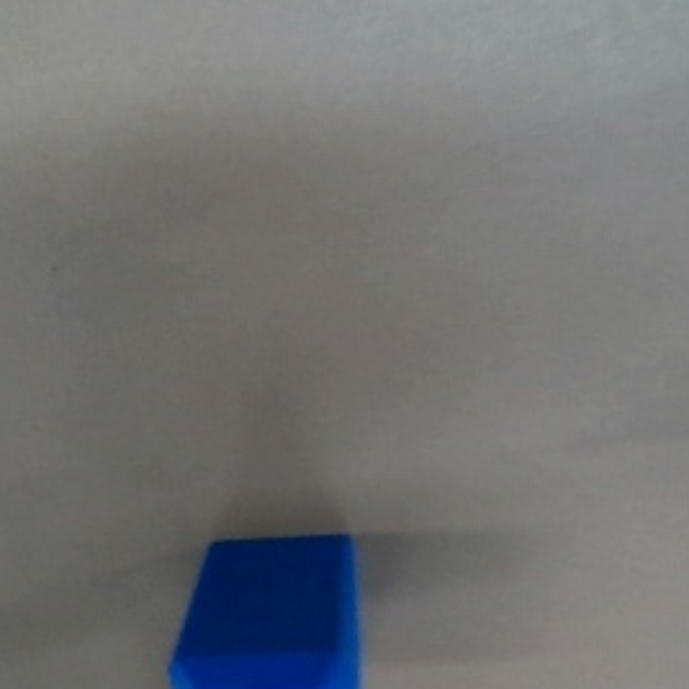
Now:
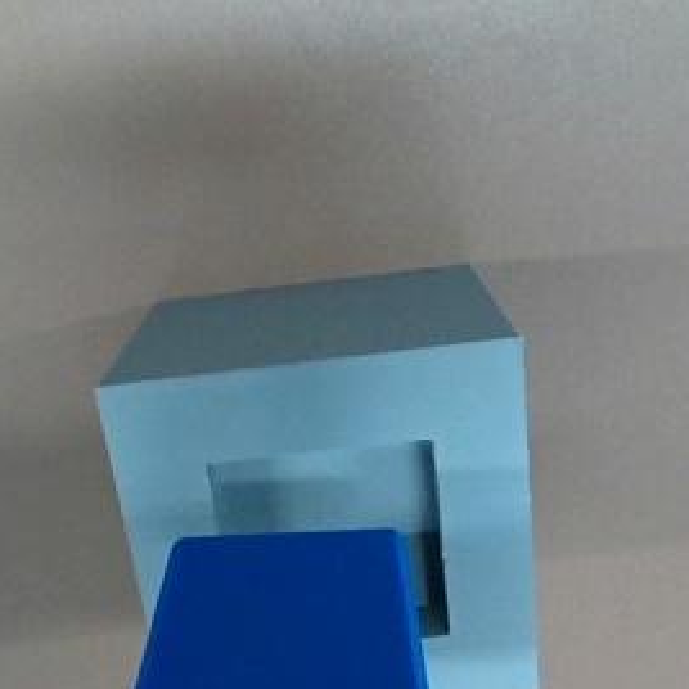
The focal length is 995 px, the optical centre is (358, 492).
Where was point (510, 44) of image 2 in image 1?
out of view
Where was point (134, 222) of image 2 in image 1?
out of view
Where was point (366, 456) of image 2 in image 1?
out of view
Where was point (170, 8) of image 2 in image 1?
out of view
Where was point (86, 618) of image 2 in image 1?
out of view
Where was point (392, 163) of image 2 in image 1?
out of view
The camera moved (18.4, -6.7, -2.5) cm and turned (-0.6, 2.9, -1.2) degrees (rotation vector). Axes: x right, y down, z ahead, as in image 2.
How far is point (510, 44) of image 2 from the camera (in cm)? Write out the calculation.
Match in image 1: out of view, so can't triangulate
Depth by eye ≈ 25.5 cm
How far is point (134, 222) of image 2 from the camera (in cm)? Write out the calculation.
Match in image 1: out of view, so can't triangulate
Depth by eye ≈ 27.0 cm
